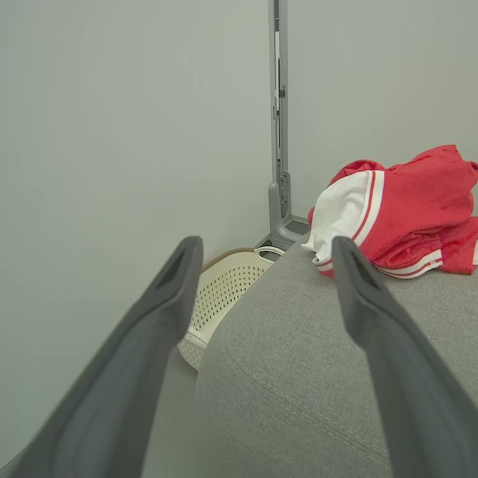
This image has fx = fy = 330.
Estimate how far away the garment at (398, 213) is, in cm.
37.2
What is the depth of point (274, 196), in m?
0.957
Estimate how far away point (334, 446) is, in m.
0.253
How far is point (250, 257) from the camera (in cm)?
82.4
